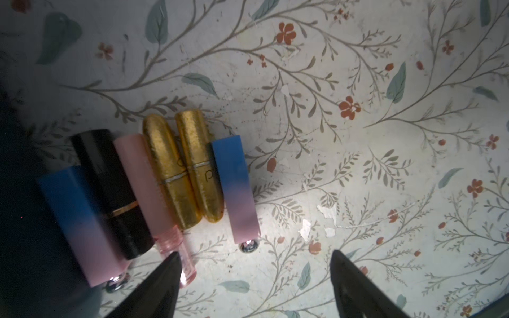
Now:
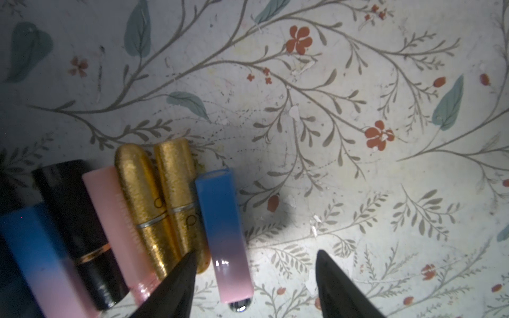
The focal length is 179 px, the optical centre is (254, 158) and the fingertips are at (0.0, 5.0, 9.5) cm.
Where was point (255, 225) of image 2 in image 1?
[257, 184]
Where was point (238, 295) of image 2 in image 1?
[249, 236]
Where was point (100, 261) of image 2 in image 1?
[129, 215]
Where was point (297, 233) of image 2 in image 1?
[291, 189]
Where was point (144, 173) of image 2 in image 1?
[167, 137]
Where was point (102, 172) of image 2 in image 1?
[132, 137]
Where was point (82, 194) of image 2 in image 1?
[114, 157]
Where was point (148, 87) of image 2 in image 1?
[166, 69]
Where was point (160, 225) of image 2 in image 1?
[182, 182]
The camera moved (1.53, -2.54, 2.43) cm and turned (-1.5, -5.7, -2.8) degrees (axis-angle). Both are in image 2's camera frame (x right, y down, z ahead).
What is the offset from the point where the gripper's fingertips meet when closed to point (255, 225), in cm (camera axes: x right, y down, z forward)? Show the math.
In image 1: (257, 184)
Lens distortion: small
Corrected for the turn = (257, 184) rotated by (1.5, 5.7, 2.8) degrees = (274, 180)
Parallax in y = 180 - 225 = -45 px
Pixels from centre = 180 - 158 = 22 px
Depth = (focal length * move down - pixels from centre * move ahead) / parallax = (179 * (-2.54) - 22 * 2.43) / (-45) = (-454.66 - 53.46) / (-45) = -508.12 / (-45) = 11.3 cm
Right of the camera ≈ 0.1 cm
Down from the camera ≈ 4.0 cm
From the fingertips = (right, down, depth) - fingertips = (0.1, 4.0, 11.3) - (0.0, 5.0, 9.5) = (0.1, -1.0, 1.8) cm
Between the fingers? no
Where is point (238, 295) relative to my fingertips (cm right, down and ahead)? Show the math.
In image 1: (249, 236)
Lens distortion: small
Corrected for the turn = (249, 236) rotated by (1.5, 5.7, 2.8) degrees = (263, 231)
Parallax in y = 231 - 295 = -64 px
Pixels from centre = 231 - 158 = 73 px
Depth = (focal length * move down - pixels from centre * move ahead) / parallax = (179 * (-2.54) - 73 * 2.43) / (-64) = (-454.66 - 177.39) / (-64) = -632.05 / (-64) = 9.9 cm
Right of the camera ≈ -0.9 cm
Down from the camera ≈ 7.1 cm
From the fingertips = (right, down, depth) - fingertips = (-0.9, 7.1, 9.9) - (0.0, 5.0, 9.5) = (-0.9, 2.1, 0.4) cm
Between the fingers? no
